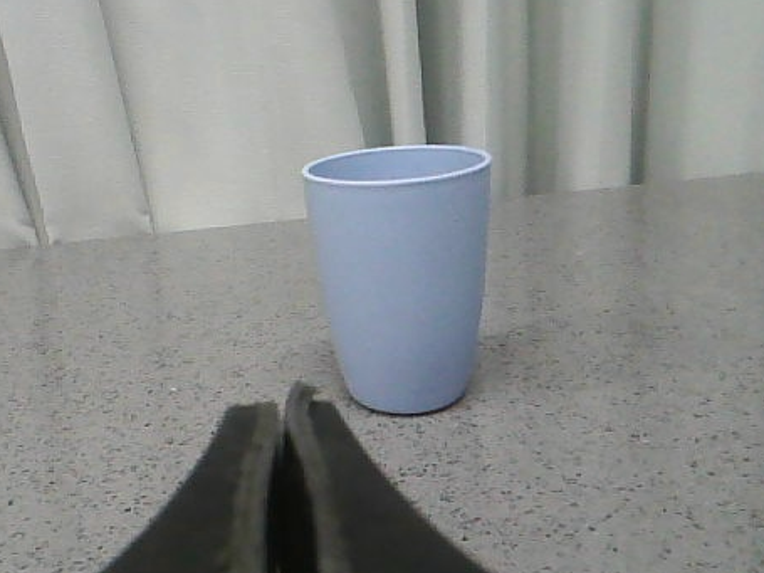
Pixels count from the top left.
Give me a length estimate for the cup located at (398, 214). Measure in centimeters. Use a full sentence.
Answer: Lengthwise, the cup located at (398, 214) comes in at around 12.1 cm.
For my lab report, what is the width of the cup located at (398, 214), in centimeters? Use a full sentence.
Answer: The true width of the cup located at (398, 214) is 6.7 cm.
